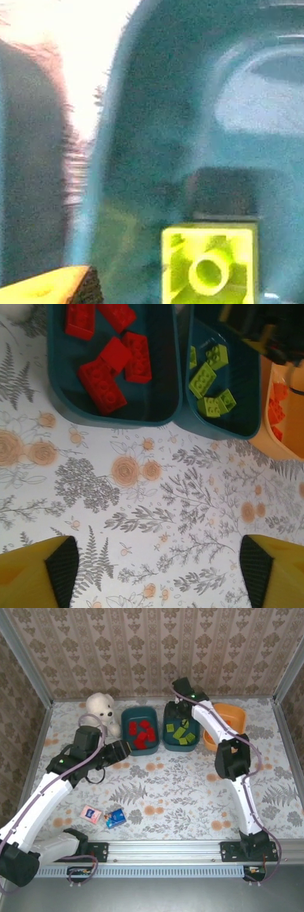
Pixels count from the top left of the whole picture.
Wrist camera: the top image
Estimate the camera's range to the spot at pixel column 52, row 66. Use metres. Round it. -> About 0.22 m from the camera.
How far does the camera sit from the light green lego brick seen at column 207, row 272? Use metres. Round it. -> Looks like 0.18 m.
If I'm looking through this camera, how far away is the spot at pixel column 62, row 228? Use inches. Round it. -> Close to 8 in.
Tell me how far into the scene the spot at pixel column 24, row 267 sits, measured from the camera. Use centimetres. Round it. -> About 16 cm.
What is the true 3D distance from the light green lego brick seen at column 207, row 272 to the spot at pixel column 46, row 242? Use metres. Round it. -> Straight line: 0.06 m.
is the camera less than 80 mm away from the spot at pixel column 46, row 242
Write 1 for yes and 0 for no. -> 0
